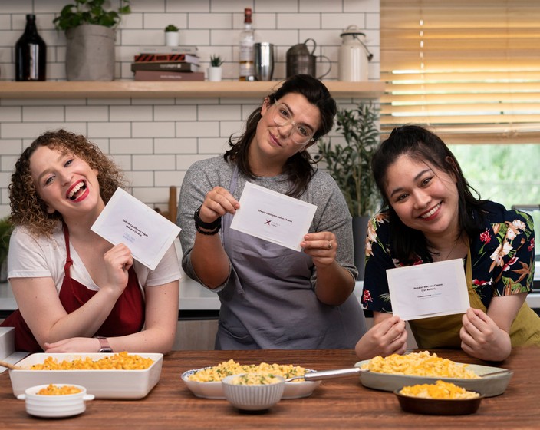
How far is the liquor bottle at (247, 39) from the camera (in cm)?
369.7
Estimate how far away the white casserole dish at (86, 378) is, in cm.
147.6
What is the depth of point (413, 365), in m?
1.560
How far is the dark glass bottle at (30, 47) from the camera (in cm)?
374.0
